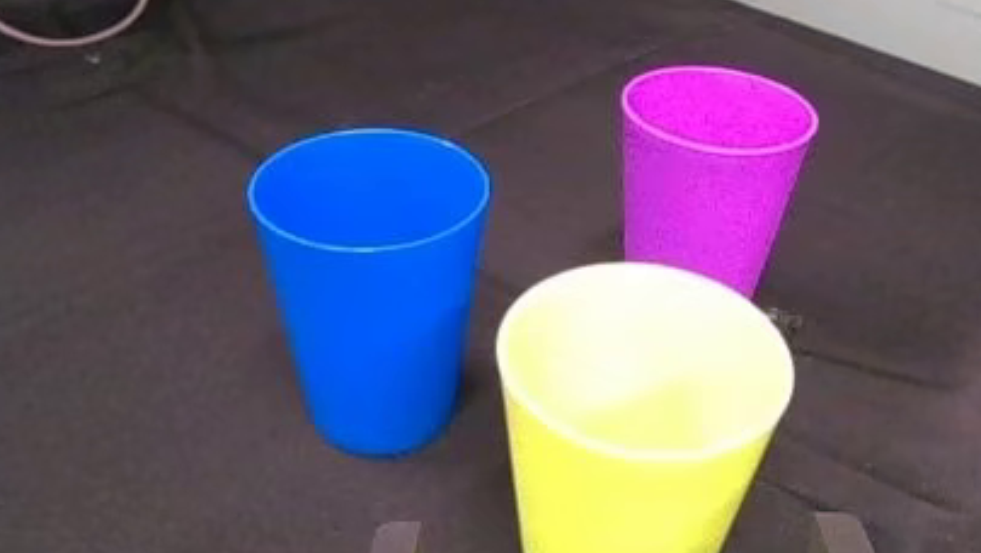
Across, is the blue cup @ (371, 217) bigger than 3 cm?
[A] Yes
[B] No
A
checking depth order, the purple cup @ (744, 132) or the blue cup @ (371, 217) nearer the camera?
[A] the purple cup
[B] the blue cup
B
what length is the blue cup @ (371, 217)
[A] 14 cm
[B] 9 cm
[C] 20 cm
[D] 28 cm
B
